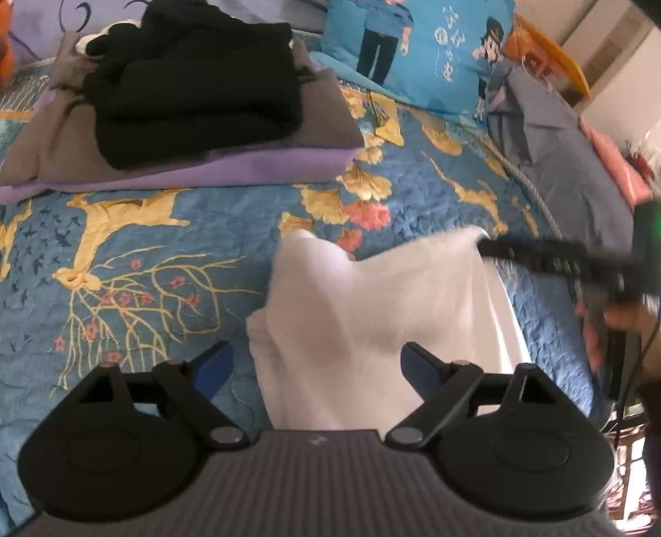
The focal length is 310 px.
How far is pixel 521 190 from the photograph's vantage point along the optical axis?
0.485 meters

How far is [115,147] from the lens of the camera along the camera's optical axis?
17.2 centimetres

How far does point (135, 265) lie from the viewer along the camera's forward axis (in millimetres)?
200

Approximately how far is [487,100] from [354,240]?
1.640 ft

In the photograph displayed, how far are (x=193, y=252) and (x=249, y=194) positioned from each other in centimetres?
7.0

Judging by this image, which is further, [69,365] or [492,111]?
[492,111]

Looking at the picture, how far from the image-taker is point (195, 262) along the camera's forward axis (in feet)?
0.705

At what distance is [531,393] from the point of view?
0.077m

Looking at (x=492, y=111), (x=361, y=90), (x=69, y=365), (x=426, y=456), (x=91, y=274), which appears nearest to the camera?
(x=426, y=456)

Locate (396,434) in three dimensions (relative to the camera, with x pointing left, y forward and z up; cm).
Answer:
(-1.7, 6.1, -3.6)

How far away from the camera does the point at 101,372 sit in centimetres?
7.8

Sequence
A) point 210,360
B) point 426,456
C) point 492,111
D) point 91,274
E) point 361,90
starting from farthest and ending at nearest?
1. point 492,111
2. point 361,90
3. point 91,274
4. point 210,360
5. point 426,456

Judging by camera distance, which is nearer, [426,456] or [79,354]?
[426,456]

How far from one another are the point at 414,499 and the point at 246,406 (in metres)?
0.162

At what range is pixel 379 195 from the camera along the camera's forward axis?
0.309 m

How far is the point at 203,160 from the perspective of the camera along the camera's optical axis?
0.217 m

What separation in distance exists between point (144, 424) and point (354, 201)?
10.41 inches

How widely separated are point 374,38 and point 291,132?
31.2cm

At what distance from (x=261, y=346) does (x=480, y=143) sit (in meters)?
0.554

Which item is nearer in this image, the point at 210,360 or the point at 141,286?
the point at 210,360

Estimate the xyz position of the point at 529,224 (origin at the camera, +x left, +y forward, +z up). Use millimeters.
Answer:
(-350, 428, 82)

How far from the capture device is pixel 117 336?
17.5cm

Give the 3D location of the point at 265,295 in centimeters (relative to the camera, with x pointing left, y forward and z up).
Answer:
(3.9, 22.1, -1.6)
